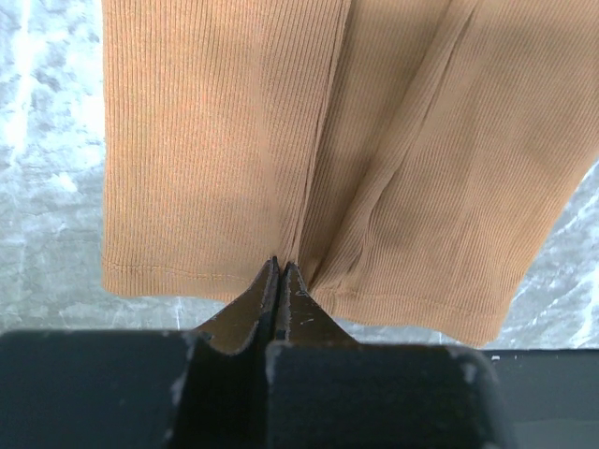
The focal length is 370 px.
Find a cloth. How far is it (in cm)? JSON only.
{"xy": [398, 147], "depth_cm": 15.1}
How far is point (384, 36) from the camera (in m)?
0.133
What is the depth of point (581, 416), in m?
0.266
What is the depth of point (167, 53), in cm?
12.8
